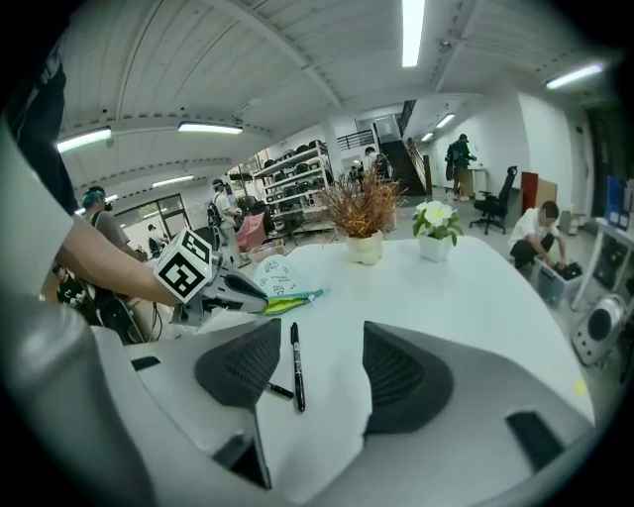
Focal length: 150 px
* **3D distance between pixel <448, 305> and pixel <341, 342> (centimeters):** 20.2
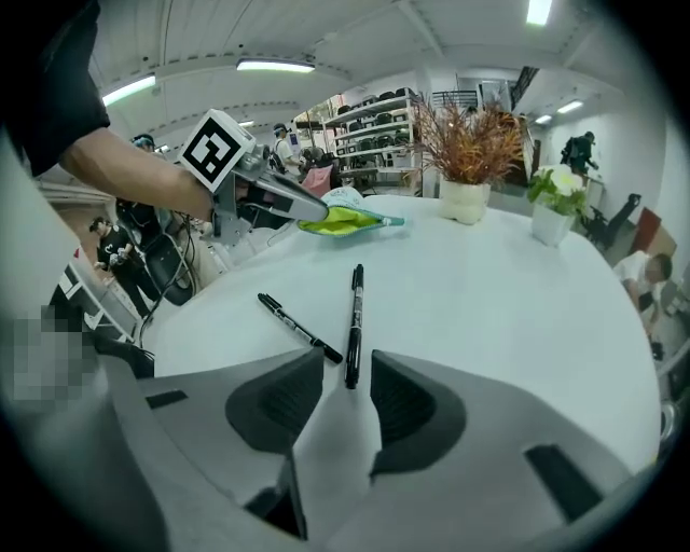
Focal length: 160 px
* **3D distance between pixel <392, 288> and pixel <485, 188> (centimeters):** 28.9
